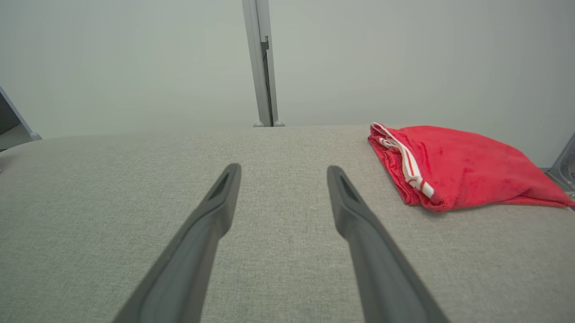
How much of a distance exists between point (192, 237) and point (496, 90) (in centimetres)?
85.6

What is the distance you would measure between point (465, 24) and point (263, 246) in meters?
0.710

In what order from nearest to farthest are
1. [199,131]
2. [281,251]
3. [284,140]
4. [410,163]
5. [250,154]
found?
[281,251] → [410,163] → [250,154] → [284,140] → [199,131]

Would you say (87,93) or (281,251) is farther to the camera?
(87,93)

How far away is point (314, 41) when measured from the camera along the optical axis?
0.593 meters

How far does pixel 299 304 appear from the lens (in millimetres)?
171

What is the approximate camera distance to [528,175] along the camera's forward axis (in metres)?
0.259

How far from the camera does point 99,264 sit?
0.674 feet

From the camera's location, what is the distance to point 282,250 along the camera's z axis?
207 mm

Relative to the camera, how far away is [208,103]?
0.720m

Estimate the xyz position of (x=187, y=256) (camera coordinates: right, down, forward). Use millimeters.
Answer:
(-29, 28, 63)

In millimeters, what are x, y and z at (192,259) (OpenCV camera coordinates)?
(-27, 29, 63)

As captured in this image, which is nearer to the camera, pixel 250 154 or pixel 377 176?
pixel 377 176

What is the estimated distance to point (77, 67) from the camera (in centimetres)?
69.0

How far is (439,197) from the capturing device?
8.48 inches

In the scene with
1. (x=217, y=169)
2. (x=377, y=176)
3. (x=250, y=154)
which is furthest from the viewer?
(x=250, y=154)

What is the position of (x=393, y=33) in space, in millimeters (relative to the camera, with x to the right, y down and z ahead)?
(277, -327, 561)

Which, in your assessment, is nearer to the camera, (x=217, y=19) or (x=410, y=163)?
(x=410, y=163)

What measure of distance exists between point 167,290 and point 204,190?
0.775 feet

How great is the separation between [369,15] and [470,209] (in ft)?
1.713

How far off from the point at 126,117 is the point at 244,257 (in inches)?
32.43

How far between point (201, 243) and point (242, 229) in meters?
0.168

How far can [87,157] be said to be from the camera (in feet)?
1.268
